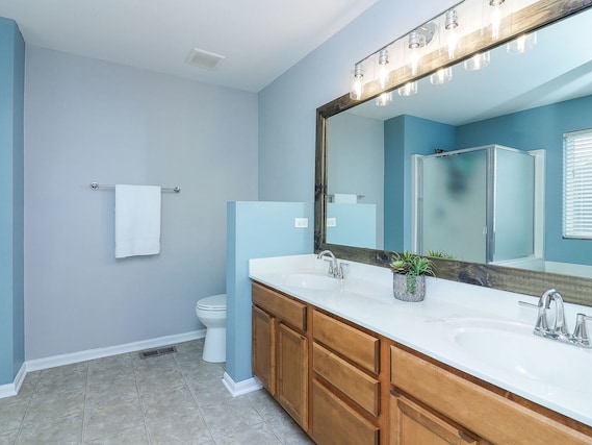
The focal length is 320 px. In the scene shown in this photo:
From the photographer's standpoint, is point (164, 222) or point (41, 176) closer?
point (41, 176)

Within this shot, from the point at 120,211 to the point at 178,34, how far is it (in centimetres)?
141

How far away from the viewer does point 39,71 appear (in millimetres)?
2368

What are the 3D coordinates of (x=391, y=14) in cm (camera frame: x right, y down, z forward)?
(53, -115, 182)

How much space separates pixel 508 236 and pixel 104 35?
9.08ft

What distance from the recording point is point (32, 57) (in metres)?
2.34

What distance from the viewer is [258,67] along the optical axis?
275 cm

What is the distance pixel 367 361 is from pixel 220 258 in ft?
7.18

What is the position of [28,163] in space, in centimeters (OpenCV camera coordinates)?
(-200, -44, 234)

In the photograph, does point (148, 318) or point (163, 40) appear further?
point (148, 318)

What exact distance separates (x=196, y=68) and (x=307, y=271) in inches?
77.4

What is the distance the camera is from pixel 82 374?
234 cm

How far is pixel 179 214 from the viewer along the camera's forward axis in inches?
116

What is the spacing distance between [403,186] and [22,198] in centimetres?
263

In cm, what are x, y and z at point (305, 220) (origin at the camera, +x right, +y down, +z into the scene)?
(7, -1, 242)

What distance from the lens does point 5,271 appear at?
2041 millimetres

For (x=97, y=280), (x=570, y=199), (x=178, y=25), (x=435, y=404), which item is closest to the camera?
(x=435, y=404)

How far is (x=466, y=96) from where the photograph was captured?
151 centimetres

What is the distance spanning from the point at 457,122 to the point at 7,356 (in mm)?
2998

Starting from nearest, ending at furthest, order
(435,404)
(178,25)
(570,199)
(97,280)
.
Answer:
1. (435,404)
2. (570,199)
3. (178,25)
4. (97,280)

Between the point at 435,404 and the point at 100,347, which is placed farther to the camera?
the point at 100,347

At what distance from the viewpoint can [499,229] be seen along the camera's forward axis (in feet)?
4.67

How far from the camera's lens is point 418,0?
1683mm
